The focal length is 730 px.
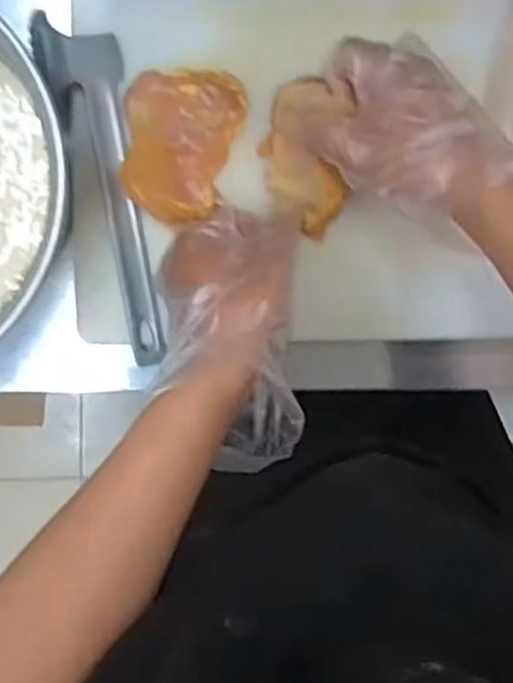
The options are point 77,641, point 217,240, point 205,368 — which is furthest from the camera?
point 217,240

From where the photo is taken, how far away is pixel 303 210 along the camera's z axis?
1.620ft

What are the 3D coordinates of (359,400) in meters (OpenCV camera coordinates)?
(0.076, 0.043, 0.547)

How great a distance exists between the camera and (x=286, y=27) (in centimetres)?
49.5

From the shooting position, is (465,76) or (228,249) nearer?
(228,249)

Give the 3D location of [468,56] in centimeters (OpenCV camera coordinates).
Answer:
(14.7, -19.8, 49.9)

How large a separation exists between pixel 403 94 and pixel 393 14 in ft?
0.408

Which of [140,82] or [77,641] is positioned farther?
[140,82]

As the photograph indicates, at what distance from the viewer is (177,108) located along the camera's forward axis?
1.565 feet

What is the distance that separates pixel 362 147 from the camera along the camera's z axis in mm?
425

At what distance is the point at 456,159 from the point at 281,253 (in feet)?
0.396

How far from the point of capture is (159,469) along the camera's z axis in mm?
370

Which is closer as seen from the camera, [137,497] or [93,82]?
[137,497]

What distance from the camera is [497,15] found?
486 millimetres

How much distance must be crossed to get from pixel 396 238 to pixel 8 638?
1.121ft

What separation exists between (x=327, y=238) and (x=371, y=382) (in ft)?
0.713

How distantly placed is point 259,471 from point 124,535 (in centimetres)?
9.2

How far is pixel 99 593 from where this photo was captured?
1.132ft

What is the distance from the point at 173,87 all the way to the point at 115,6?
0.218 ft

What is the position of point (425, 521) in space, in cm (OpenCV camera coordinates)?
(8.5, 9.0, 38.3)

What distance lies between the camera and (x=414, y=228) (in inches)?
20.06

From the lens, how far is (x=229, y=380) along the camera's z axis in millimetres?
394

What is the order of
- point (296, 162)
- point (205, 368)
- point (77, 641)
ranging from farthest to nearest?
point (296, 162), point (205, 368), point (77, 641)
